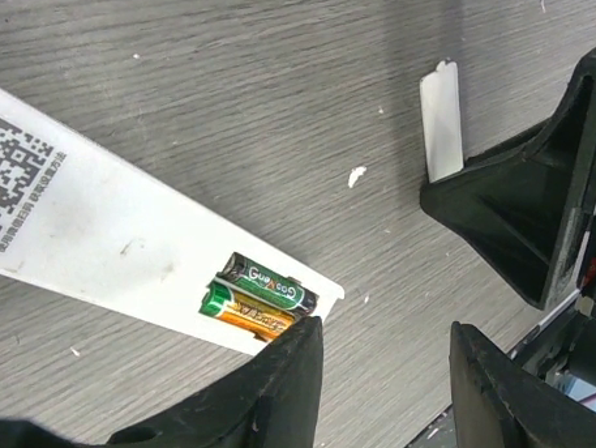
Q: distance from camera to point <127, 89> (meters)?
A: Roughly 0.160 meters from the viewpoint.
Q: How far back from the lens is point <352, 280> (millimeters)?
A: Around 248 millimeters.
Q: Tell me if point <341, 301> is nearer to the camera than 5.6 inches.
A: No.
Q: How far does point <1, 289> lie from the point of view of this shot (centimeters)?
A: Depth: 15.7 centimeters.
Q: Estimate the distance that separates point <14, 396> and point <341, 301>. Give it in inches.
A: My estimate is 5.0 inches.
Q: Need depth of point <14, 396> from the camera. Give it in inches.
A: 6.6 inches, roughly.
